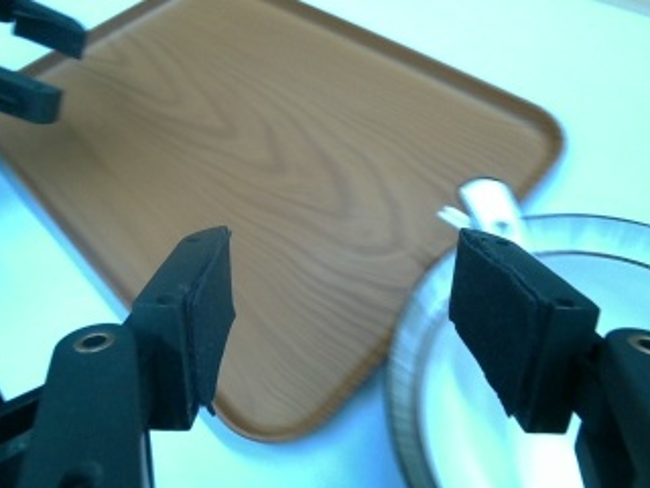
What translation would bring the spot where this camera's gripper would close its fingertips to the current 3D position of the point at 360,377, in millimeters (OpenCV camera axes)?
(13, 55, 93)

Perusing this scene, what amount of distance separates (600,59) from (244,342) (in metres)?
0.318

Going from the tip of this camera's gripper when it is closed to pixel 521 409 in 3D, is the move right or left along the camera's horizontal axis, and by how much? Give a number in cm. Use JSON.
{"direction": "right", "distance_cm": 3.2}

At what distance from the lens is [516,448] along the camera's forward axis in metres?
0.161

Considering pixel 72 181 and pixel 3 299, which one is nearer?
pixel 3 299

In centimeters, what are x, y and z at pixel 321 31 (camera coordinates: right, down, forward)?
(-0.3, -17.7, 36.7)

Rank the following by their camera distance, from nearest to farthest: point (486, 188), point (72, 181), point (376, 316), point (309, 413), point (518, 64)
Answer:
point (486, 188) < point (309, 413) < point (376, 316) < point (72, 181) < point (518, 64)

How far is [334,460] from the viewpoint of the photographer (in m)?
0.196

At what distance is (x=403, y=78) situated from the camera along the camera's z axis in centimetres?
32.8

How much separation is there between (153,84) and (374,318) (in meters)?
0.261

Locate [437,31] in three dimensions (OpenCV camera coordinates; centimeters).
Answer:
(9.0, -17.0, 35.7)

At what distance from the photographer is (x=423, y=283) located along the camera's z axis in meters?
0.208

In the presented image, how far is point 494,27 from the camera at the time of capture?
35.4 centimetres

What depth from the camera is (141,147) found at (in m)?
0.309

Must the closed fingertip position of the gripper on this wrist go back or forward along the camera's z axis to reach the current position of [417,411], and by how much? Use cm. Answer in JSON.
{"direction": "forward", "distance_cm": 4.7}

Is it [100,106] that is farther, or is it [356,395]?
[100,106]

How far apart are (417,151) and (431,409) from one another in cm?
17.8

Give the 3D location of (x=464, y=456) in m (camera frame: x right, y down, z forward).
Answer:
(0.049, 0.075, 0.157)

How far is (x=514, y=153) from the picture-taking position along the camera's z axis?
0.923 feet

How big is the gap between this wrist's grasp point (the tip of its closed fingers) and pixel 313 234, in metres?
0.146

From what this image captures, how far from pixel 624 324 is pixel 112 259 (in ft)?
0.843

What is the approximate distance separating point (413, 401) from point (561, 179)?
0.591ft

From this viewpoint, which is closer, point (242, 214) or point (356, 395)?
point (356, 395)

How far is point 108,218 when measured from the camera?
276 millimetres

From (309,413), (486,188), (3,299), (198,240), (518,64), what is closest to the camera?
(198,240)

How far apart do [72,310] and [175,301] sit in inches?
8.40

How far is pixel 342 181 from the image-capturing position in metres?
0.278
